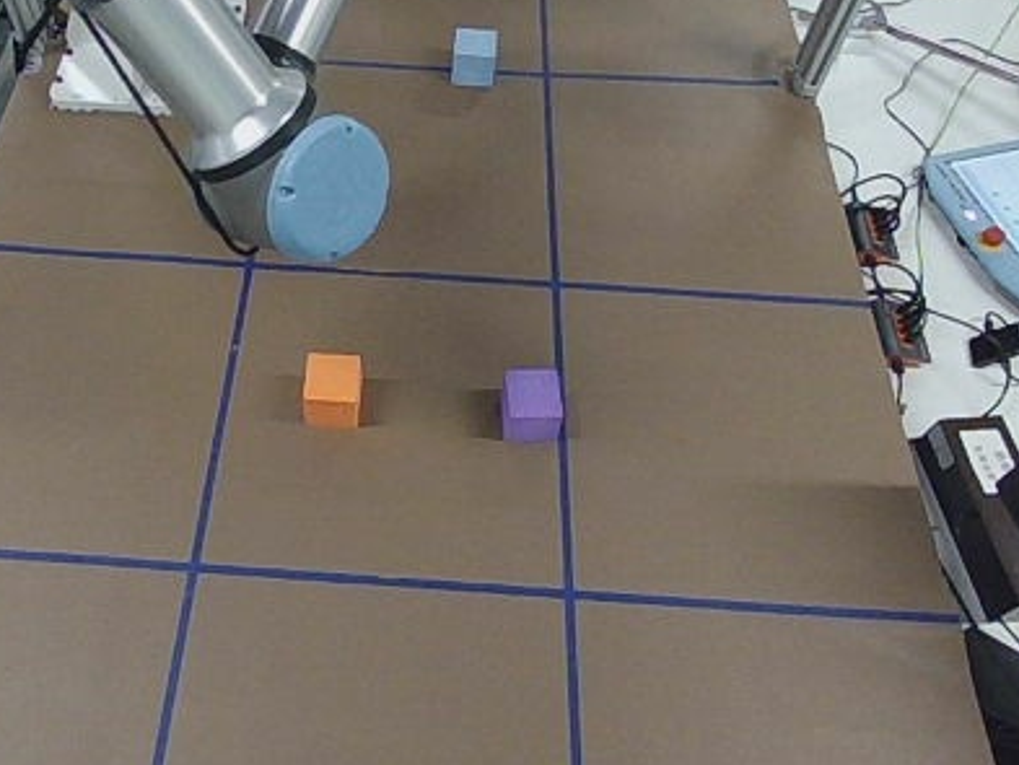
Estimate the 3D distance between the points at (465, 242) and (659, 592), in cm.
50.0
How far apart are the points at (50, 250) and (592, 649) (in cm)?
82.6
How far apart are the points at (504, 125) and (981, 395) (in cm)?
72.9
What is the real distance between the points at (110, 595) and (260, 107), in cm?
56.4
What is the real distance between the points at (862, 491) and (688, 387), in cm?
21.5
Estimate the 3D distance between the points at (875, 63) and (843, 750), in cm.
116.6
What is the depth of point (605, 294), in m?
1.225
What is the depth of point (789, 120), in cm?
139.9
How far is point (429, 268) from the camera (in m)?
1.248
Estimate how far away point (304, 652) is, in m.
0.969
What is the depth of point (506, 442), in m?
1.101
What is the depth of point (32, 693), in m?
0.947
